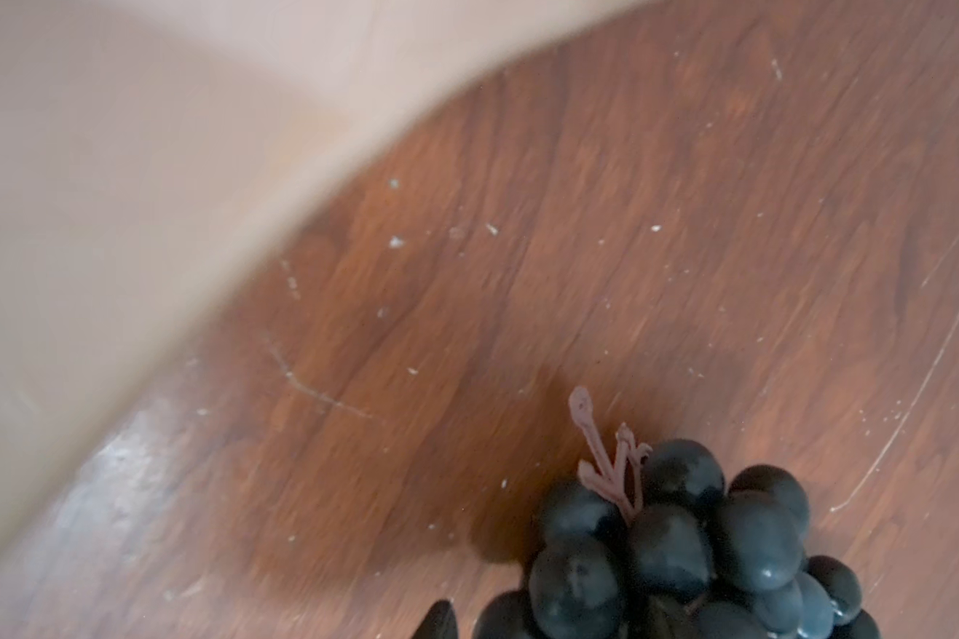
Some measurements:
depth of the dark grapes:
0.09 m.
